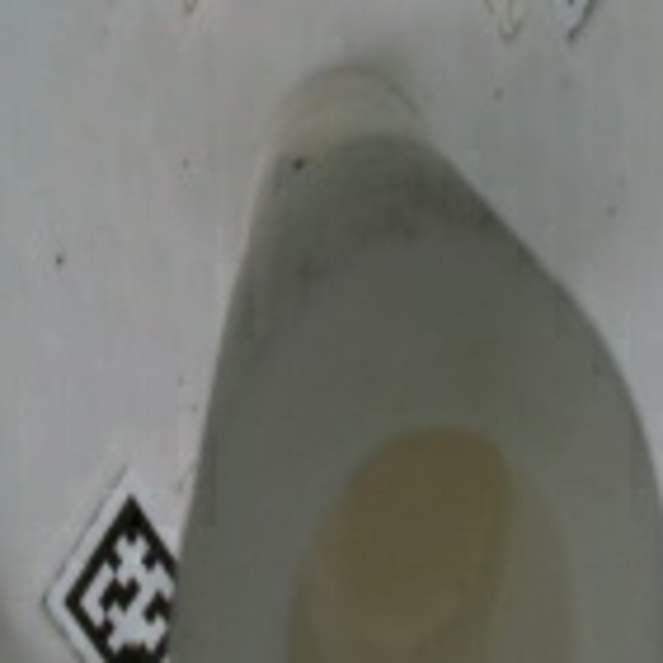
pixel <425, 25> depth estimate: 147 mm
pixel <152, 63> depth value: 146 mm
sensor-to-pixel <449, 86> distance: 149 mm
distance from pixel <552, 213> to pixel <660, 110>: 26 mm
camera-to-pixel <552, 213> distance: 154 mm
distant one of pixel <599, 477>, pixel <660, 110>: Pixel <660, 110>
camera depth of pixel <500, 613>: 75 mm
